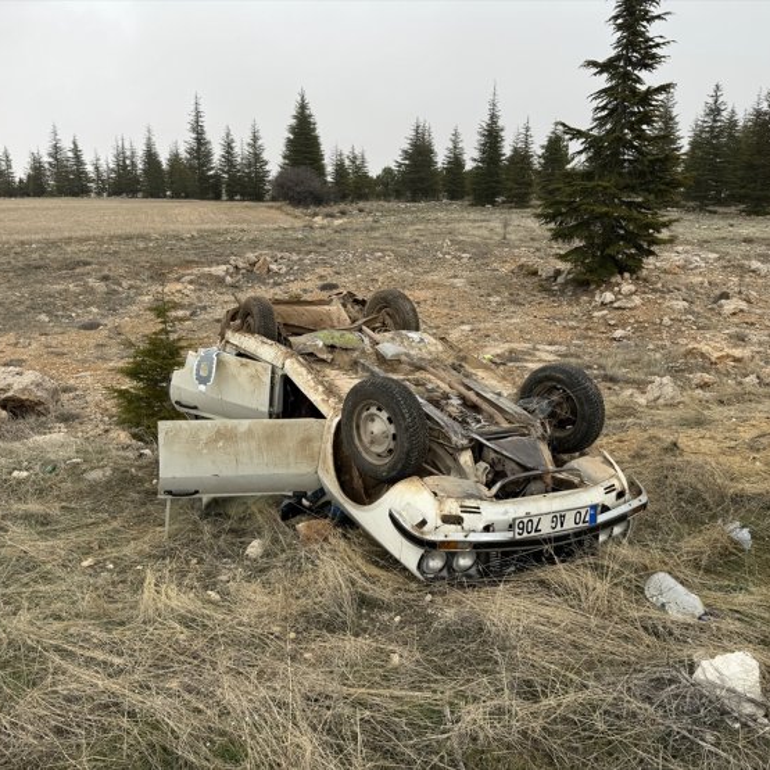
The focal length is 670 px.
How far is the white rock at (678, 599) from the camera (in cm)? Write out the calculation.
Opposite edges: (647, 578), (700, 619)
True span ≈ 34.2 cm
Span in the image = √((700 − 647)² + (619 − 578)²) = 67 px
Depth = focal length × true span ÷ span in the image = 670 × 34.2 ÷ 67 = 342.0 cm
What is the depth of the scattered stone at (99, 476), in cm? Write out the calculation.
Opposite edges: (83, 477), (112, 472)
True span ≈ 22.7 cm
Span in the image = √((112 − 83)² + (477 − 472)²) = 29 px
Depth = focal length × true span ÷ span in the image = 670 × 22.7 ÷ 29 = 524.4 cm
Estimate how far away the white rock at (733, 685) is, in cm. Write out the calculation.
Opposite edges: (692, 679), (761, 679)
True span ≈ 28.1 cm
Span in the image = 761 − 692 = 69 px
Depth = focal length × true span ÷ span in the image = 670 × 28.1 ÷ 69 = 272.9 cm
